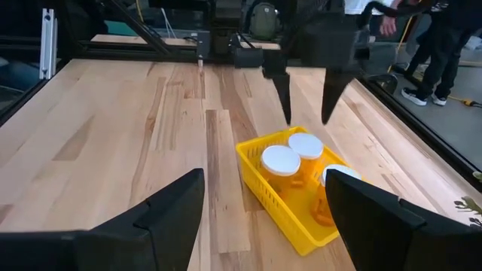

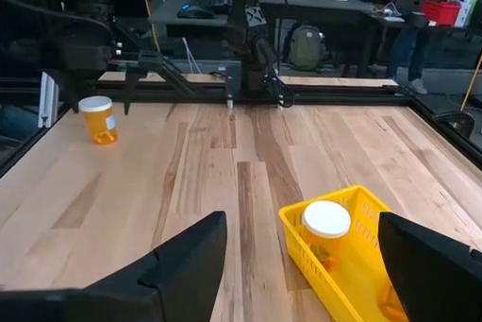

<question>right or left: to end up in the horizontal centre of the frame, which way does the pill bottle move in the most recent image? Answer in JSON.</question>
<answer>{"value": "right"}</answer>
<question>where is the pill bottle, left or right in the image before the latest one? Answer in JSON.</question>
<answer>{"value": "right"}</answer>
